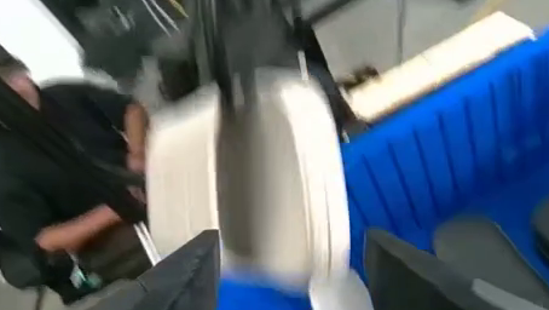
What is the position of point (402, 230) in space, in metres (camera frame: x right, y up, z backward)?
(0.178, -0.106, -0.550)

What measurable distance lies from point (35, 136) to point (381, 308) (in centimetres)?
57.3

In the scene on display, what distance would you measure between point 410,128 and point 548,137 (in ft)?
0.675

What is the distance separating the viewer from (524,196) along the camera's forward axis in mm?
525

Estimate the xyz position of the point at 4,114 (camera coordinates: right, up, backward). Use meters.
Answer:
(-0.355, 0.053, -0.500)

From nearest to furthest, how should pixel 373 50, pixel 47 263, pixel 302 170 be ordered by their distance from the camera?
1. pixel 302 170
2. pixel 47 263
3. pixel 373 50

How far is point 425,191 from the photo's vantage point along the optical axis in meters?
0.512

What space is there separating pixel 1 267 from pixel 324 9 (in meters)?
0.805

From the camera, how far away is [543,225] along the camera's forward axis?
1.426 feet

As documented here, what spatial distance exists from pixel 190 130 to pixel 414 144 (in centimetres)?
30.4

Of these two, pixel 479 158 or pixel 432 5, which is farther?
pixel 432 5

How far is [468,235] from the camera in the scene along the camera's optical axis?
0.419 m

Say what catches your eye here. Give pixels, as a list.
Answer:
- person [48,177]

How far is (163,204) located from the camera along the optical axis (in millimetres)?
242

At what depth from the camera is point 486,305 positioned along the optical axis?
0.210ft

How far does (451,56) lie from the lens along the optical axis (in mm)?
773

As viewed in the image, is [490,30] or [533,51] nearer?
[533,51]

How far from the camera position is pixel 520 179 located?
0.540 meters
